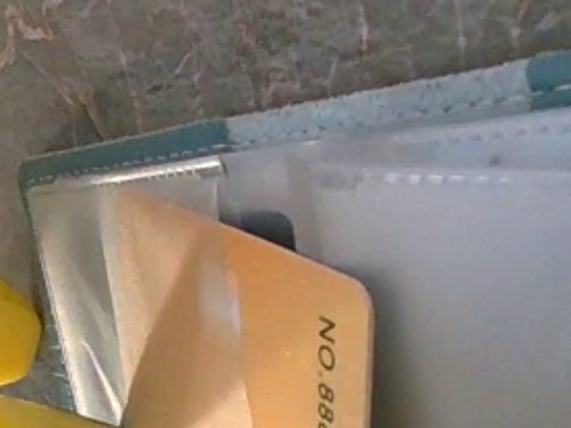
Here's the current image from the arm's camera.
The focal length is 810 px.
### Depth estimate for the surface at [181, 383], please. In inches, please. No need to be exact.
I'd estimate 4in.

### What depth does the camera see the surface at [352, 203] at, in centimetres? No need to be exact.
About 9cm from the camera.

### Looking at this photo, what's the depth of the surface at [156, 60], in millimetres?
Depth: 115mm.

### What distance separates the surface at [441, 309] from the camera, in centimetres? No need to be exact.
Maybe 8cm.

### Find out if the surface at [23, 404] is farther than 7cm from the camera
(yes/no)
yes

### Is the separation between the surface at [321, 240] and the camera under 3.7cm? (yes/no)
no

